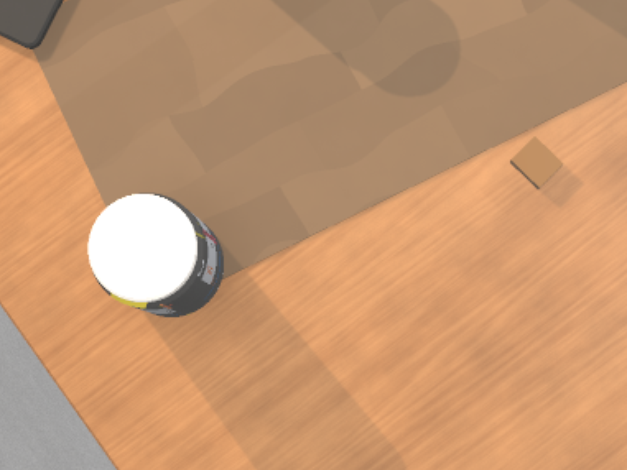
Has pixel (580, 405) got more than 570mm of space between it and the camera? Return a boolean.
Answer:
True
How far apart, point to point, are the block at (535, 163) and pixel (12, 71) (millimetres)?
Answer:
The distance is about 399mm.
distance from camera to the block at (535, 163) (millimetres)?
Answer:
I'd estimate 1159mm.
Find the depth of pixel (117, 395). Measure in millimetres.
Answer:
Close to 1173mm.
Need depth of pixel (571, 40) from the camera. Measure in millimetres.
Answer:
Maybe 1178mm.
Give me the range from the camera to pixel (88, 265). Measure in millimetres.
Answer:
1185mm from the camera.
Could you estimate how far pixel (12, 71) is from the camera (millimetres)?
Answer:
The camera is 1204mm from pixel (12, 71).
